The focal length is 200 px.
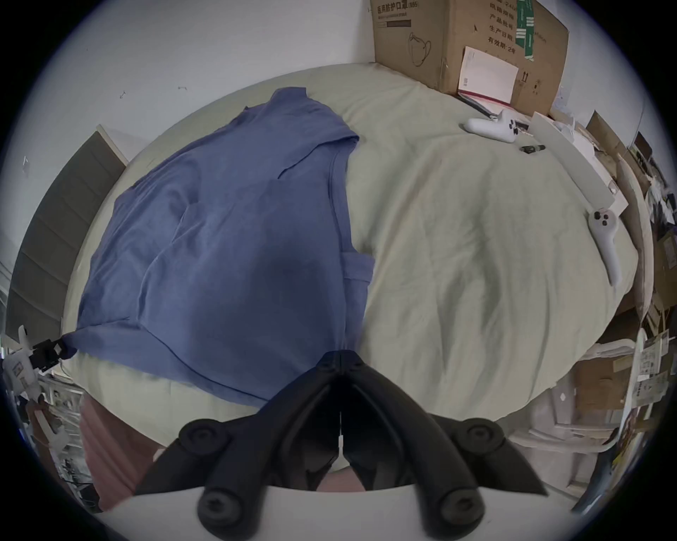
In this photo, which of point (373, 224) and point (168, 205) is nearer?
point (373, 224)

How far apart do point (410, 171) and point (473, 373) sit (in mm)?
195

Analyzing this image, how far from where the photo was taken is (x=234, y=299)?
0.479ft

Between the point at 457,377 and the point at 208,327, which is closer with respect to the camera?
the point at 457,377

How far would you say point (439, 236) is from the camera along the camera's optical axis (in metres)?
0.153

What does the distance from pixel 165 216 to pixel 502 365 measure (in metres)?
0.430

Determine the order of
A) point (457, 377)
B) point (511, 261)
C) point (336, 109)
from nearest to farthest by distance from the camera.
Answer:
point (457, 377) < point (511, 261) < point (336, 109)

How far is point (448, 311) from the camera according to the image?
0.128 metres

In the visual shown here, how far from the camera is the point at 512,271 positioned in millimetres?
132

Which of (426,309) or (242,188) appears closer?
(426,309)

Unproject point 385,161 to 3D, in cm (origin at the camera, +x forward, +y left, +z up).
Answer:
(20.0, -5.3, 12.3)

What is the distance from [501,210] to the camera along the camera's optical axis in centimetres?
15.9

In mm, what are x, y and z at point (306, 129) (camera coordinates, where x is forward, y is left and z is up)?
(251, 48, 214)

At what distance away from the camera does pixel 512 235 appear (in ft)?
0.480

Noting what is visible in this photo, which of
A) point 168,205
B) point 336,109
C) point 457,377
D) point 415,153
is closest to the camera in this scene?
point 457,377

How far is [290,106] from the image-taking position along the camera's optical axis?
1.037 ft

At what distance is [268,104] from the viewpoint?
0.342m

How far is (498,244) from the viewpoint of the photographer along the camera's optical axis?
0.144m

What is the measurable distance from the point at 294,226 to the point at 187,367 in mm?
157

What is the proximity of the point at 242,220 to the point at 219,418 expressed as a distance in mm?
181

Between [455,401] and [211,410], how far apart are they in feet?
0.604

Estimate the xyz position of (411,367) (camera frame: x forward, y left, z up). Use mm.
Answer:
(116, -48, -63)

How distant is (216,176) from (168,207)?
9.8cm
